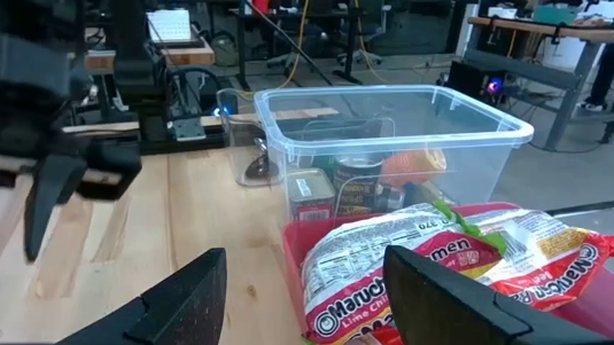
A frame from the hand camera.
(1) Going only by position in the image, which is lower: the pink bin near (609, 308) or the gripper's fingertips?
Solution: The pink bin near (609, 308).
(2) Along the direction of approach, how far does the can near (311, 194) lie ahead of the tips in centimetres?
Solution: Approximately 24.9 cm.
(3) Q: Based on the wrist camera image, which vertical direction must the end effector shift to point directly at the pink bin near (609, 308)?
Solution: Down.
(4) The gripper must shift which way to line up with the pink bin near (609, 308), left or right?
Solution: Right.
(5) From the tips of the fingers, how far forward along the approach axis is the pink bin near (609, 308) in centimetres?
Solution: Approximately 15.1 cm.
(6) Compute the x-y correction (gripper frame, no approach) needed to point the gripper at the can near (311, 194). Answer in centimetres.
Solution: 2.0 cm to the right, 6.2 cm down.
